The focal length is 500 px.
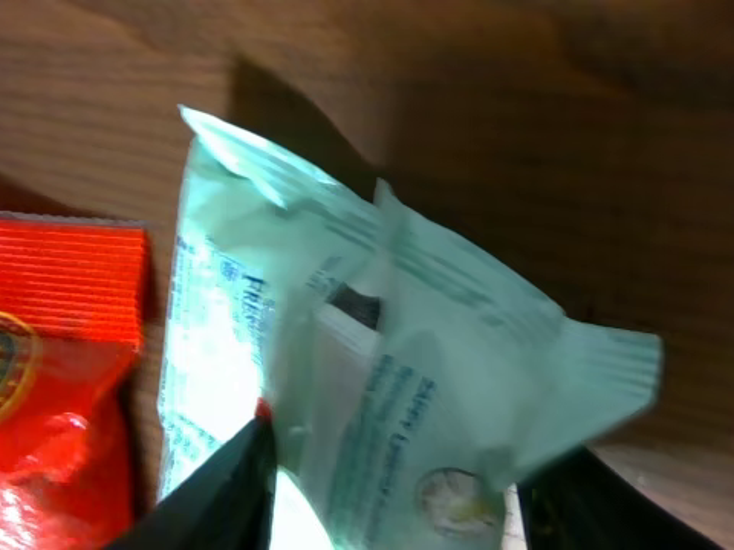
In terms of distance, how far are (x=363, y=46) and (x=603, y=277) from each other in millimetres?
58

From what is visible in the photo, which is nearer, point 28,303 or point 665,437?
point 665,437

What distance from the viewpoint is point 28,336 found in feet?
0.37

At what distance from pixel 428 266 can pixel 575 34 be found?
0.04 metres

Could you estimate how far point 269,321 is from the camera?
0.09 m

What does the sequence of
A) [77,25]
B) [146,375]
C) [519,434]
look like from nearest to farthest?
1. [519,434]
2. [77,25]
3. [146,375]

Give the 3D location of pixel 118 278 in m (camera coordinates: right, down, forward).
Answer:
(-0.055, 0.001, 0.112)

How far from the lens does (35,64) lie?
10.8cm

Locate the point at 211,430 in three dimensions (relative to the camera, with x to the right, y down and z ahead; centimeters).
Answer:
(-3.1, 3.1, 10.0)

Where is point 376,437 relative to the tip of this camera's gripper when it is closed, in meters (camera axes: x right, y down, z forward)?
(-0.001, -0.009, -0.016)

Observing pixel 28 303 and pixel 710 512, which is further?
pixel 28 303

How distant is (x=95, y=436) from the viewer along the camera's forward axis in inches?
4.47

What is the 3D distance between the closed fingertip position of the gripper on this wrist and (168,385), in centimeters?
4.5

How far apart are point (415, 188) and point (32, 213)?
9.4 cm

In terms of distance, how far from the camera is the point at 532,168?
0.272 ft

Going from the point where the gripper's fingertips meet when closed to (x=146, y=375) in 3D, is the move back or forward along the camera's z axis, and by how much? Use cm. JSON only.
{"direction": "forward", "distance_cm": 2.8}

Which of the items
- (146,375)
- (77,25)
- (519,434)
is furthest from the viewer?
(146,375)

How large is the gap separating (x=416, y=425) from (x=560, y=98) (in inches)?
2.24

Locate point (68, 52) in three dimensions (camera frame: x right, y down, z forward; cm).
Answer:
(-6.2, -4.7, 10.5)

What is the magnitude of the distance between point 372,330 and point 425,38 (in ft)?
0.16

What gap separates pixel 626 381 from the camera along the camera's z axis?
78mm

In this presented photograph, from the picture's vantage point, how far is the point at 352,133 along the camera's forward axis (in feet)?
0.30

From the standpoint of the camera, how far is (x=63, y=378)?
0.359 feet

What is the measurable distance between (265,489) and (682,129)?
84mm

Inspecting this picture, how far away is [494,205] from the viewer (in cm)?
8.7

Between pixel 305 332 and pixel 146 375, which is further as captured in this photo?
pixel 146 375

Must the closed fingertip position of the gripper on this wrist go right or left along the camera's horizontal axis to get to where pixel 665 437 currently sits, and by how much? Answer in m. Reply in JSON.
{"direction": "right", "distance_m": 0.052}
